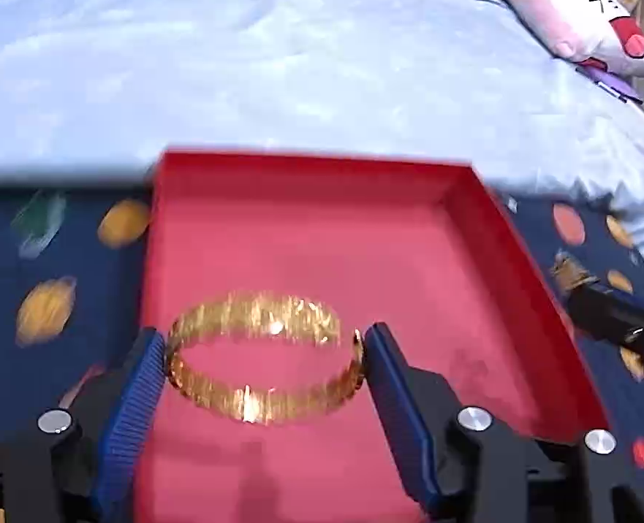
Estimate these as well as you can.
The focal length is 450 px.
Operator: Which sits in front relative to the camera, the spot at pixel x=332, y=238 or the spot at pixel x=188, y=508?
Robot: It's the spot at pixel x=188, y=508.
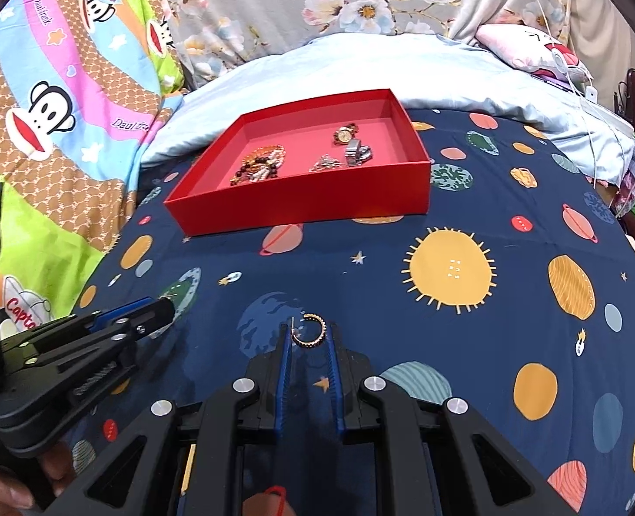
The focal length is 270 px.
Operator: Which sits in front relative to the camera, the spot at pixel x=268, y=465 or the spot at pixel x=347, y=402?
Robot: It's the spot at pixel x=347, y=402.
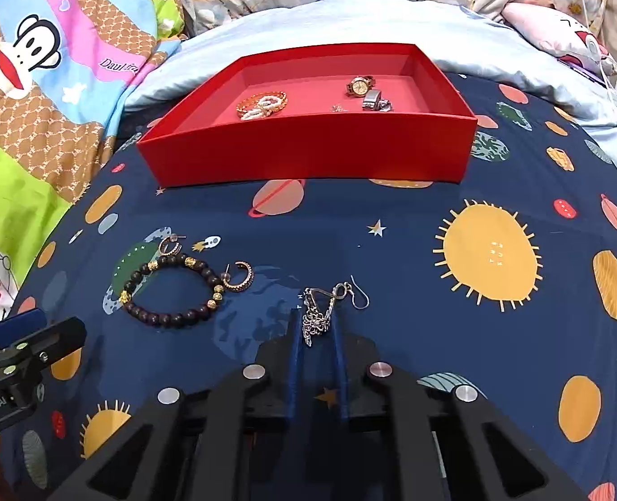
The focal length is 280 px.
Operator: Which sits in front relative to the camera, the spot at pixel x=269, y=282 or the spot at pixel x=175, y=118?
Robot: It's the spot at pixel x=269, y=282.
